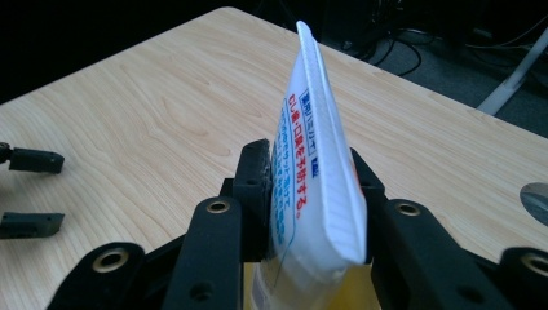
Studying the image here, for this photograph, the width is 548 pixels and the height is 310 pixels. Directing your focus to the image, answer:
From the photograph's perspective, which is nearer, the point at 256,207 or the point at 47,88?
the point at 256,207

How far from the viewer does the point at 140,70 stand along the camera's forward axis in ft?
1.33

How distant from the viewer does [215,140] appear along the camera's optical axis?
1.015 ft

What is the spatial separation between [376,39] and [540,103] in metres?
0.79

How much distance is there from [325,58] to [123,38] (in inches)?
24.75

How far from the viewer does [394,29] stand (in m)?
1.58

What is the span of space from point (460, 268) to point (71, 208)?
12.22 inches

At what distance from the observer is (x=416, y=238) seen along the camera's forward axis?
2.48 inches

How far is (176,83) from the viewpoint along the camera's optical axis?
0.38 m

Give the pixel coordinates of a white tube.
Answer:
(317, 168)

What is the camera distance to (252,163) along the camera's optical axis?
9.5cm

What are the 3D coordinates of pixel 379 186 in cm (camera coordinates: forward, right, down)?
(8.2, 3.1, 0.9)

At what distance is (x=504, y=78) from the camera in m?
1.34

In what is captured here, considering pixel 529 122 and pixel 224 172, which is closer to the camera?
pixel 224 172

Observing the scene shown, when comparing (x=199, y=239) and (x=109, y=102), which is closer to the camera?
(x=199, y=239)

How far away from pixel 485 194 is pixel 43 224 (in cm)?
37.9

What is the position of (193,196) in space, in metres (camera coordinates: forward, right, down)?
(0.264, -0.075, 0.040)

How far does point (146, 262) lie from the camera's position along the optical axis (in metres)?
0.06
